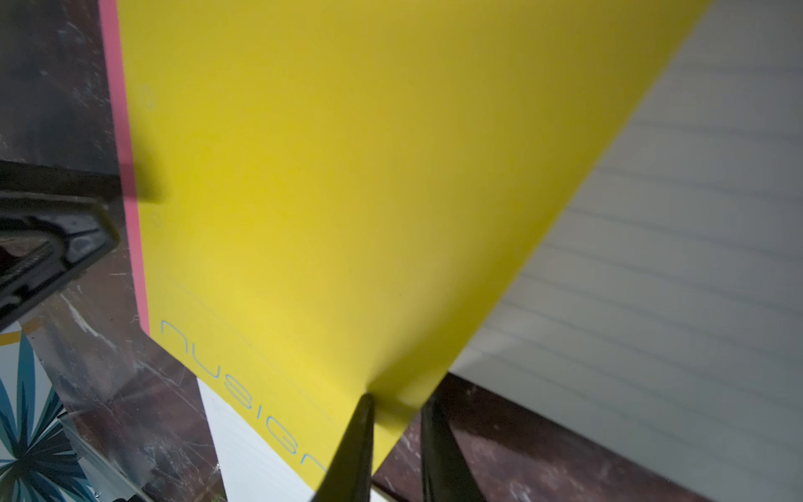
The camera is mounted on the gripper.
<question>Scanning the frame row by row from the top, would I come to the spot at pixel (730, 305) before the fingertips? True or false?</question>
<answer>True.</answer>
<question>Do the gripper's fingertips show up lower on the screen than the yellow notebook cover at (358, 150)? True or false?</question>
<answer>True.</answer>
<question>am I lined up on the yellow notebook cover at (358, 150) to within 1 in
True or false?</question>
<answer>false</answer>
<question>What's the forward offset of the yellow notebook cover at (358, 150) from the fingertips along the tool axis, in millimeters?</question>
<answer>About 7 mm along the axis.</answer>
